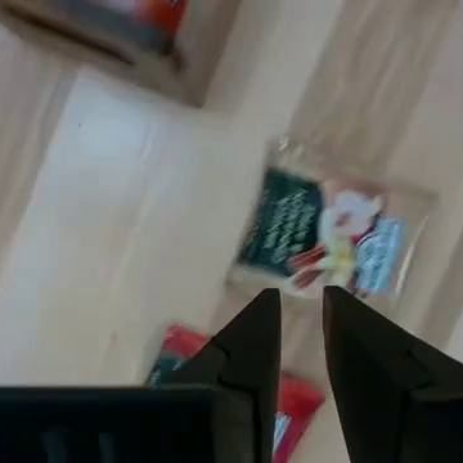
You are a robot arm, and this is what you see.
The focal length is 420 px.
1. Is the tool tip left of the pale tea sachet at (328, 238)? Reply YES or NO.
YES.
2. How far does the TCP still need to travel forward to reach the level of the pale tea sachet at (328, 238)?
Approximately 7.2 cm.
